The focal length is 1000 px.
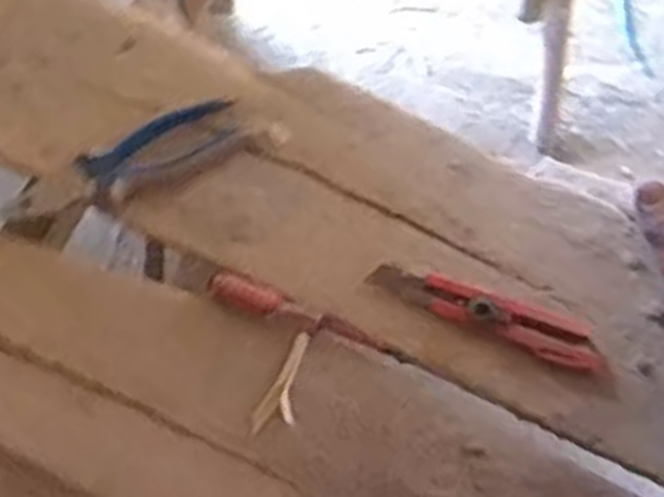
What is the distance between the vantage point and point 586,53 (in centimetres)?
189.0

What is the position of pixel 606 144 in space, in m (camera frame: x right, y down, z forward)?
(0.532, -0.201, 1.909)

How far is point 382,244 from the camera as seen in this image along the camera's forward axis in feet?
2.501

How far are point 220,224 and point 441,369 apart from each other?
200 millimetres

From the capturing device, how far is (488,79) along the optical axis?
1935mm

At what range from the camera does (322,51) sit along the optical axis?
2003 mm

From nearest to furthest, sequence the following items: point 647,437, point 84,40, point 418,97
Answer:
point 647,437 < point 84,40 < point 418,97

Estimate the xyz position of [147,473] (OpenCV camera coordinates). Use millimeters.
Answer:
(-132, 161, 733)

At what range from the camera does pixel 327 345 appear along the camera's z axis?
74.0cm

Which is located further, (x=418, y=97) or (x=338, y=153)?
(x=418, y=97)

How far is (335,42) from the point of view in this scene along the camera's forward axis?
2.001 metres

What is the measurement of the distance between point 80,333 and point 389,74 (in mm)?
1331

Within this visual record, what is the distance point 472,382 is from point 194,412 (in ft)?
0.675

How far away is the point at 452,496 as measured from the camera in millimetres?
724

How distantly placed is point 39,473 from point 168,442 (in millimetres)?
99

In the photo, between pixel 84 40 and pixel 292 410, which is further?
pixel 84 40

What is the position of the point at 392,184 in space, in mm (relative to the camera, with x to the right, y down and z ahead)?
(47, -50, 765)

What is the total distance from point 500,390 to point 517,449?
4.3 cm

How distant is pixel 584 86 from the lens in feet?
6.301

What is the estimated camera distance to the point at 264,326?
2.463 ft

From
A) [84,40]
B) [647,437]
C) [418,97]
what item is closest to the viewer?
[647,437]

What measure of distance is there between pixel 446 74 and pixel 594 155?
0.331m
